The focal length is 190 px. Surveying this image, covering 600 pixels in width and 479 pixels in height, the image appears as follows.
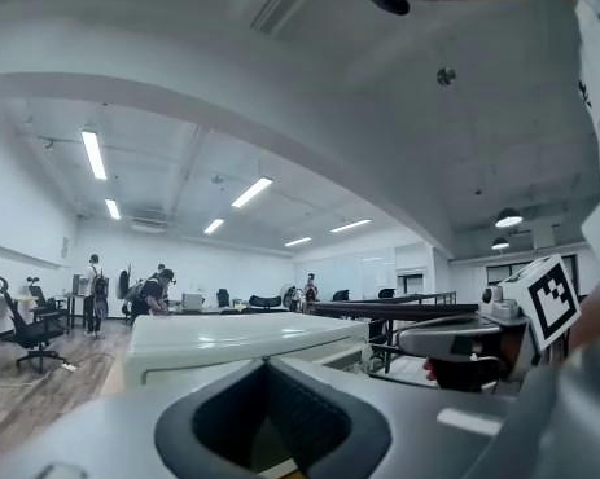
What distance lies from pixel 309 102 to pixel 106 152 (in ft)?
11.786

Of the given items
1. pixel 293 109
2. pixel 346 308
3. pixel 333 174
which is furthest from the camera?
pixel 333 174

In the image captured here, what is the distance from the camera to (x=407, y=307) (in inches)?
36.40

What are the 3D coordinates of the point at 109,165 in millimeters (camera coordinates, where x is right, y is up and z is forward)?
(-3685, 1660, 2747)

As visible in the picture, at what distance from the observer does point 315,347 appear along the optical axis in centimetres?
27.9

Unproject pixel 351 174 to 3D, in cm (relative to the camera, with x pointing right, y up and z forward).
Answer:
(51.3, 64.4, 191.3)

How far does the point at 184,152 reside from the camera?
3086mm

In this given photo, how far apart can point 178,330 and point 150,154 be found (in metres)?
4.033

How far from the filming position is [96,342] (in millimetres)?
2005

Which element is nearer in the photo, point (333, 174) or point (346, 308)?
point (346, 308)

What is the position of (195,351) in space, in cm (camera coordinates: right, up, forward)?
(-10.9, -11.8, 16.5)

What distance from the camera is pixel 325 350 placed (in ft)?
0.960

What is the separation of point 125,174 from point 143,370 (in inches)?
194.47

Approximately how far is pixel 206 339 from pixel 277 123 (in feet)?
4.956

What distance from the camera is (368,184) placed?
2.088m

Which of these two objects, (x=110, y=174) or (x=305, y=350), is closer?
(x=305, y=350)

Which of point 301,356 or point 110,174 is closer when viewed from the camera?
point 301,356

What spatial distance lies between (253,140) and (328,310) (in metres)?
1.352

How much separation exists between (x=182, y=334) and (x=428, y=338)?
0.288 m

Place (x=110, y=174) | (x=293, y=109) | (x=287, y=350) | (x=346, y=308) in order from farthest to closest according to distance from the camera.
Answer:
(x=110, y=174) → (x=293, y=109) → (x=346, y=308) → (x=287, y=350)

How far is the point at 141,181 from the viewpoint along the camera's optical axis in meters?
3.578

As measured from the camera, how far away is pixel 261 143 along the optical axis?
1427 mm

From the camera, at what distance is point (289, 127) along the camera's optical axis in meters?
1.419
